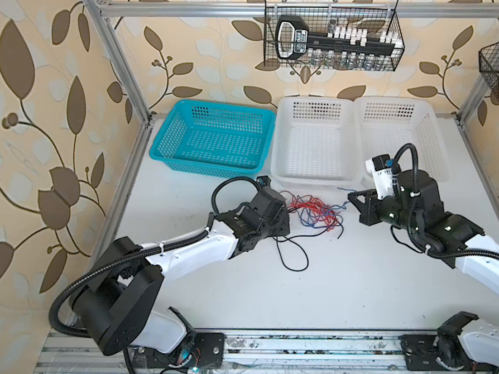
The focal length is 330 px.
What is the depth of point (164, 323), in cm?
57.5
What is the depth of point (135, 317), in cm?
43.9
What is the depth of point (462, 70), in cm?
110.1
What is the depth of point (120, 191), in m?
1.08
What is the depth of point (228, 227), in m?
0.62
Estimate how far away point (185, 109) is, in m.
1.14
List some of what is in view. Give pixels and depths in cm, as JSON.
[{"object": "black tool with vials", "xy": [336, 46], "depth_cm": 85.8}, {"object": "teal plastic basket", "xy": [227, 140], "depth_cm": 115.8}]
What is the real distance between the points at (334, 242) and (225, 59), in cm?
65.3
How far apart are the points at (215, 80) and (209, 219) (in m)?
0.66
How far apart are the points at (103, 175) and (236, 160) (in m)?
0.40
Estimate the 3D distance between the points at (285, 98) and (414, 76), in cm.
44.4
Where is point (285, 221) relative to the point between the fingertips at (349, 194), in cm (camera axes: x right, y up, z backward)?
-15.3, -6.3, 0.9
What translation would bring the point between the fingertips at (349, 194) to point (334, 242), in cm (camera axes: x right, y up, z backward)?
-1.9, -14.7, -11.0
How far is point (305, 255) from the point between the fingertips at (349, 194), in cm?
22.4
